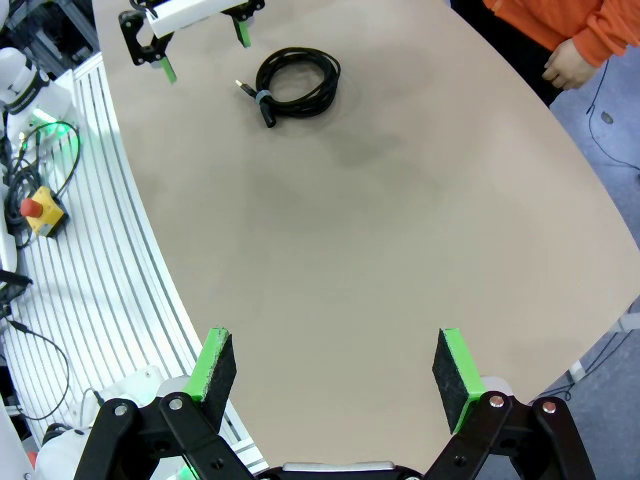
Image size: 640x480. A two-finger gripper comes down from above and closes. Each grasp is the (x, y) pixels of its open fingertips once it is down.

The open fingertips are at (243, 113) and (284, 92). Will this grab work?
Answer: Yes

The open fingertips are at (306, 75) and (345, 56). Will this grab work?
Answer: Yes

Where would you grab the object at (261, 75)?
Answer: [[248, 81], [285, 81]]

